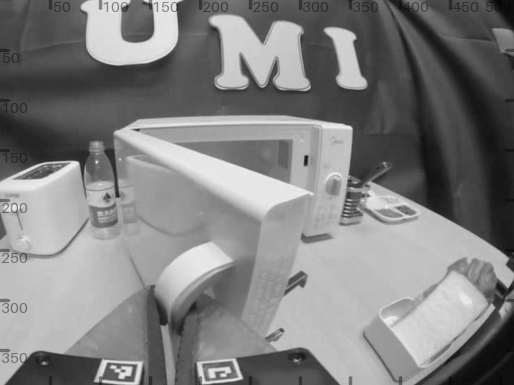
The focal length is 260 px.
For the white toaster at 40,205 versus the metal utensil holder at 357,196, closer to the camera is the white toaster.
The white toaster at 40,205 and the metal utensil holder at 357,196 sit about 71.8 cm from each other.
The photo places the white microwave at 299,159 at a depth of 51.2 cm.
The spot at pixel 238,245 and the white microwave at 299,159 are 41.6 cm apart.
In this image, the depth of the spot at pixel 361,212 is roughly 67.1 cm.
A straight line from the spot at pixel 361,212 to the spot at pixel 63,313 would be 70.5 cm long.
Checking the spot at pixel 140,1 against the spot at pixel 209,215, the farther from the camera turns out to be the spot at pixel 140,1.
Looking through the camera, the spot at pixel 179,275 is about 11.7 cm away.
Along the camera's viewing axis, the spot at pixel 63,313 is 27.1 cm out.
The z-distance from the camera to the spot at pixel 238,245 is 12.0 cm.
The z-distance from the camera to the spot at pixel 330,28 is 86.4 cm.
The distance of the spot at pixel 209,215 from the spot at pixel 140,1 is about 90.9 cm.
